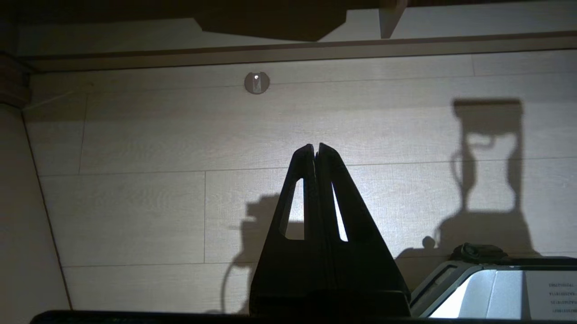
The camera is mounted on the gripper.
what is distance of the spot at pixel (463, 75) to the camera
Measure in centimeters.
66.0

Could you estimate how far the spot at pixel (103, 225) is from the camera in centimeters?
63.6

I'd like the distance from the camera to the spot at pixel (35, 191). Measure in centimeters.
64.6

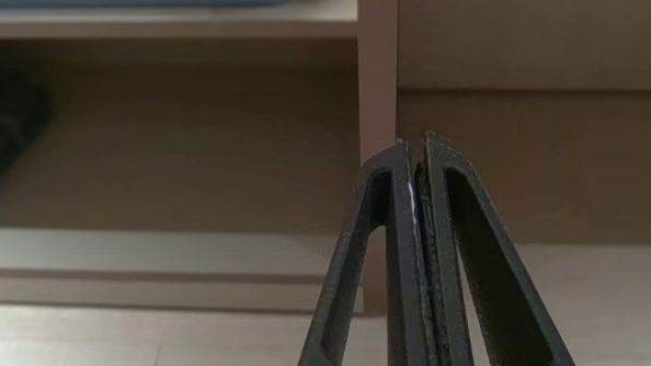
what is distance of the spot at pixel (570, 10) to the camera
Measure in centimeters.
117.1

Could you estimate how far the spot at pixel (258, 272) is from the camera in centimeters?
89.9

I'd like the distance from the camera to the spot at pixel (555, 94). Measure in centimeters.
126.6

